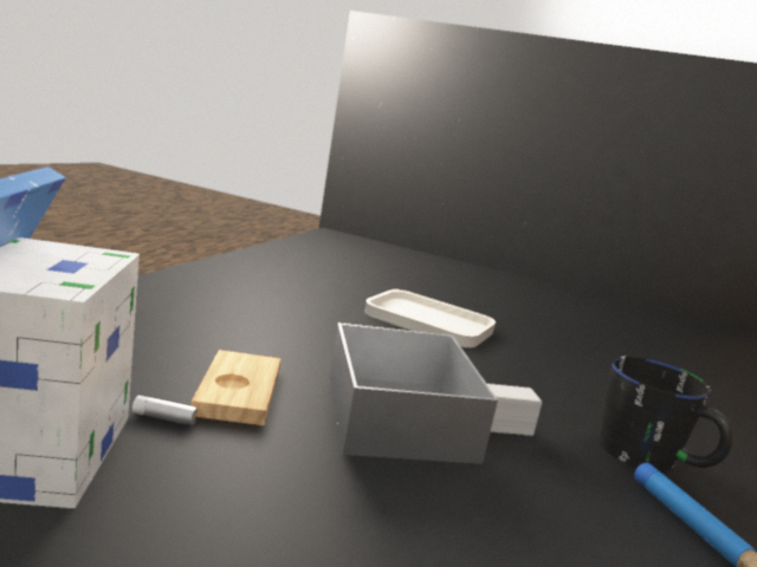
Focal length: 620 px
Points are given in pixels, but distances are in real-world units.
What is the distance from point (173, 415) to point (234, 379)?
87 mm
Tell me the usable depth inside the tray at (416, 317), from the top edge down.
12 mm
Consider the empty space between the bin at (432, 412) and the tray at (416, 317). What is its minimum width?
142 mm
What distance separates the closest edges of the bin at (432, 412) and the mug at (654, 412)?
128 mm
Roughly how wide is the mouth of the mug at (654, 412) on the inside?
82 mm
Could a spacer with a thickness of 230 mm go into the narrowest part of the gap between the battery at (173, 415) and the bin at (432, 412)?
No
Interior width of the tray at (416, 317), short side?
103 mm
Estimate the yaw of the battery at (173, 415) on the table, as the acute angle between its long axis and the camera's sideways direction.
7 deg
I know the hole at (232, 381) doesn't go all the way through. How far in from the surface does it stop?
7 mm
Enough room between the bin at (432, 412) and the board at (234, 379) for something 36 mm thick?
Yes
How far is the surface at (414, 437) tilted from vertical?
0 deg
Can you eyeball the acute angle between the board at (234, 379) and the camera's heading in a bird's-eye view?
5 deg
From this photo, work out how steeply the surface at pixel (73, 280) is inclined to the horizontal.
0 deg
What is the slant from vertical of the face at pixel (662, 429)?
6 deg
